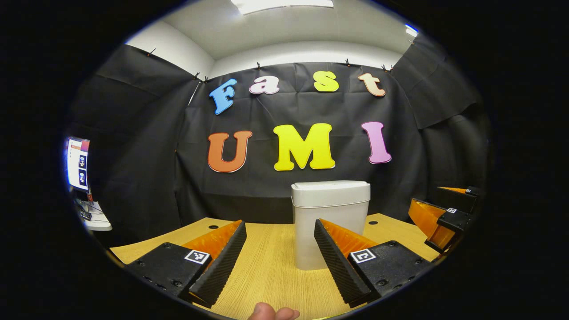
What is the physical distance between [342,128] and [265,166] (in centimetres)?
50.6

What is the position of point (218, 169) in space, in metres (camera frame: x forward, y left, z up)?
(0.760, 0.369, -0.039)

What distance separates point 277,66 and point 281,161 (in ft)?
2.865

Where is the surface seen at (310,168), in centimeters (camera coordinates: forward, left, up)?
(73.1, -14.4, -3.0)

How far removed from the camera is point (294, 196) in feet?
0.998

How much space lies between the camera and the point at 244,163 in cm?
75.9

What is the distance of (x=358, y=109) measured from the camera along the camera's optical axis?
756 millimetres

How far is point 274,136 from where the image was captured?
78.4 cm

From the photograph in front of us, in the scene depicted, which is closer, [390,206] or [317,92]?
[390,206]

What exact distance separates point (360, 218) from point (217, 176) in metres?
0.724

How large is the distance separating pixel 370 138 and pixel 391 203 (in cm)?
48.0

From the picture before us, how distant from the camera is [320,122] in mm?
776

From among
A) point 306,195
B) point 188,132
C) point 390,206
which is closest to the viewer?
point 306,195

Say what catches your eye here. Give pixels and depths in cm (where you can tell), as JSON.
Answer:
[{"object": "table", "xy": [271, 271]}, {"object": "bin", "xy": [329, 204], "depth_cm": 26.9}]

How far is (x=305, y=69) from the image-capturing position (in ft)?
2.803

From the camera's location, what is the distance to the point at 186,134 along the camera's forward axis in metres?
0.784

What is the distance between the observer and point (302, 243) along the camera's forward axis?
278 millimetres

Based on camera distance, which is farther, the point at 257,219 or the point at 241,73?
the point at 241,73
